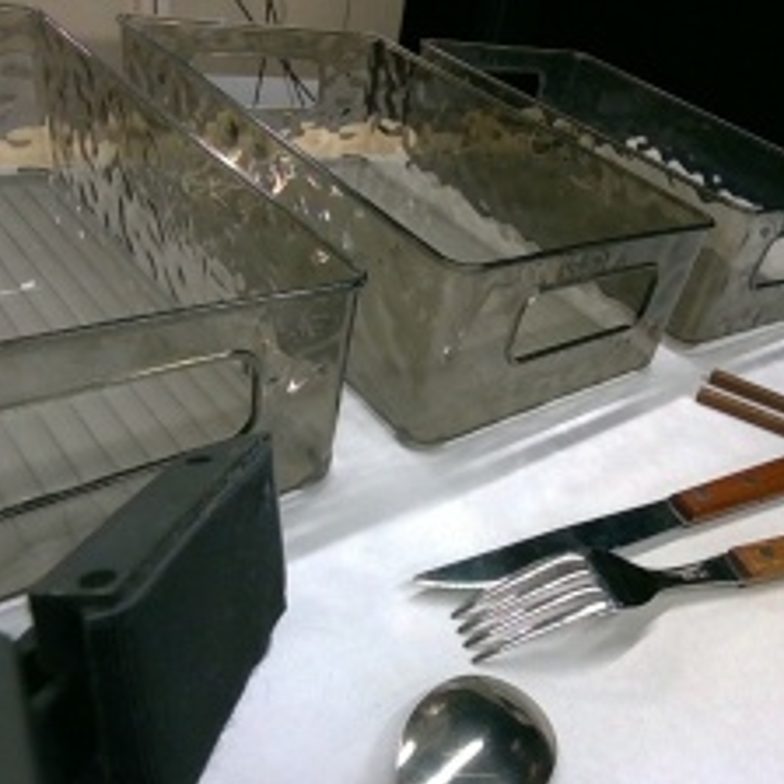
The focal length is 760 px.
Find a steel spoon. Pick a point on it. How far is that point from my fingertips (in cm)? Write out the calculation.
Where the fingertips would meet: at (572, 471), depth: about 11.4 cm
Steel spoon: at (474, 764), depth: about 18.8 cm
Forward = object depth - fingertip depth = 18.8 - 11.4 = 7.4 cm
Right of the fingertips: about -1.8 cm
Down from the fingertips: about 7.8 cm
Straight-line distance = sqrt(forward^2 + right^2 + down^2) = sqrt(7.4^2 + (-1.8)^2 + 7.8^2) = 10.9 cm
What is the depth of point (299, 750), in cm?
18.1
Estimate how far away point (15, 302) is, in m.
0.287
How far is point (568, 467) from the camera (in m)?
0.294
